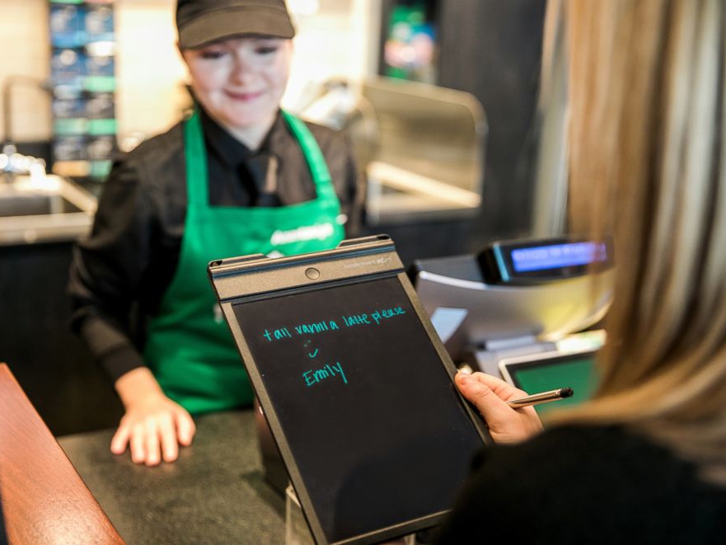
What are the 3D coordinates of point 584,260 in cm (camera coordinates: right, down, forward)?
(37, -2, 147)

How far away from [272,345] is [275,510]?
336 millimetres

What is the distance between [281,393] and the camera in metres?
0.95

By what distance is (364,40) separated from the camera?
168 inches

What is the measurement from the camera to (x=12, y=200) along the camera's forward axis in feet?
9.90

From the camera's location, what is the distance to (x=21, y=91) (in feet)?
10.9

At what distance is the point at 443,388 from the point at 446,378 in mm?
16

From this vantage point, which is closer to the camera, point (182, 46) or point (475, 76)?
point (182, 46)

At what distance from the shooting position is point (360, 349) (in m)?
1.03

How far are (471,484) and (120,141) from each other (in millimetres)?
3062

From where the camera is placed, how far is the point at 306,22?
3989 millimetres

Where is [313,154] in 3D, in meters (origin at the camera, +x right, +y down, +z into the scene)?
(-0.10, -0.25, 1.81)

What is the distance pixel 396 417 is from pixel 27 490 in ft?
1.70

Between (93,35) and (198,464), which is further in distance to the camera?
(93,35)

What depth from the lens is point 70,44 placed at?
3.30 meters

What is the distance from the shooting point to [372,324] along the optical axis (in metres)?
1.05

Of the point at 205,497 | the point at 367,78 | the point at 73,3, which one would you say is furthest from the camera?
the point at 367,78

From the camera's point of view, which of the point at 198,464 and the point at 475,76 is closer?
the point at 198,464

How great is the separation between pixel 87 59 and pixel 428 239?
1.50 meters

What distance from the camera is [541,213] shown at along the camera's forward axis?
3925 mm

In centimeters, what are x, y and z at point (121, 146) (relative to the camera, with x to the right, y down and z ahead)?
(-96, -50, 344)

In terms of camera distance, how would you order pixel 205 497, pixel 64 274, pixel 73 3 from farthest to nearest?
1. pixel 73 3
2. pixel 64 274
3. pixel 205 497

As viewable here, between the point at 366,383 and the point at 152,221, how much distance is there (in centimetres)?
77
